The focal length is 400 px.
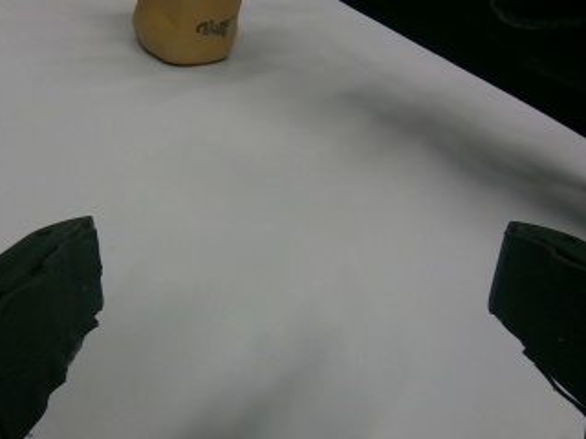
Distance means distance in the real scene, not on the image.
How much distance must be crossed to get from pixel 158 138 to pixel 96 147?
0.038 m

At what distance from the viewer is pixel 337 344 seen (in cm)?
18.5

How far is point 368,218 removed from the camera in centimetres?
25.7

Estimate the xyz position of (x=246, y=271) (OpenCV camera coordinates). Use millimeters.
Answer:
(-23, 26, 195)

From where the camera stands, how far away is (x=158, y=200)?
0.682ft

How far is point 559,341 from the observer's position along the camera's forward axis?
0.076 metres

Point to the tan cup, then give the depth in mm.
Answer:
(185, 32), 293 mm

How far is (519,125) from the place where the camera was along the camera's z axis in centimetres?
46.2

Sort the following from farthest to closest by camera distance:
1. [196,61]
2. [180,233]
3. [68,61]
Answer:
[196,61] → [68,61] → [180,233]

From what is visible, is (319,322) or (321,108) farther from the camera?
(321,108)

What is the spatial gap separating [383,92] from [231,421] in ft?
1.141

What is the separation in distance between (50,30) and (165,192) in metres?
0.192

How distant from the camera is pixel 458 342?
0.211 meters

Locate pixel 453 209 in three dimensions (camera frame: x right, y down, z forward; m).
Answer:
(0.115, -0.007, 0.297)

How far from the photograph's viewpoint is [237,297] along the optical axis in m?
0.183

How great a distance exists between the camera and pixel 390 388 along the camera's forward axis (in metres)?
0.179

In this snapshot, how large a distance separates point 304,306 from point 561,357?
126 mm

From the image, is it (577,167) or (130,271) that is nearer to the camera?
(130,271)
